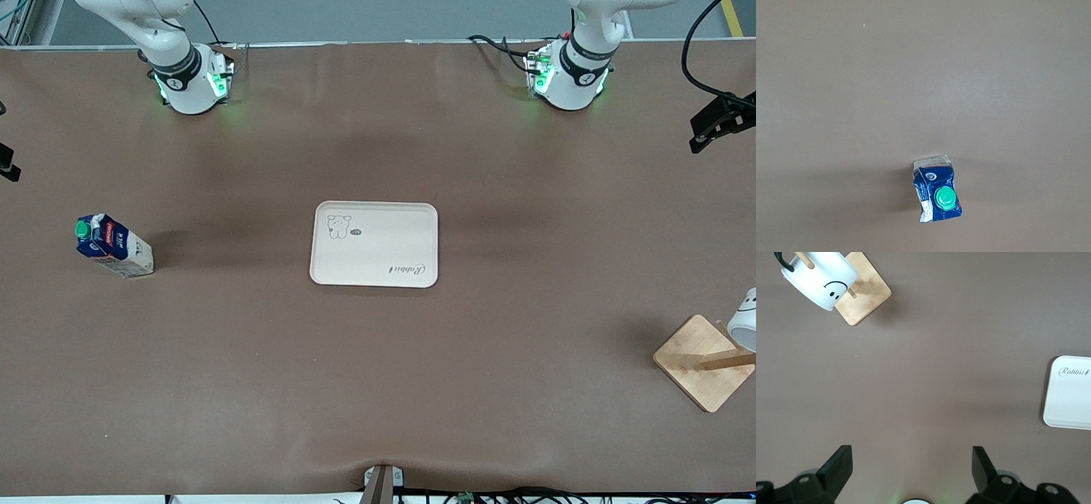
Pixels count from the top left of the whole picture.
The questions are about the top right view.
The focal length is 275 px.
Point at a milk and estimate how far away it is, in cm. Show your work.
Pixel: (937, 195)
Opposite edges: (917, 192), (954, 185)
Size in the image = √((954 - 917)² + (192 - 185)²) = 38 px
Real size ≈ 5.7 cm
Depth = focal length · real size / size in the image = 275 · 5.7 / 38 = 41.2 cm
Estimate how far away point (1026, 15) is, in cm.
56.4
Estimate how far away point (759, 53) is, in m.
0.57
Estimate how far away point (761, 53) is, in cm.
56.8
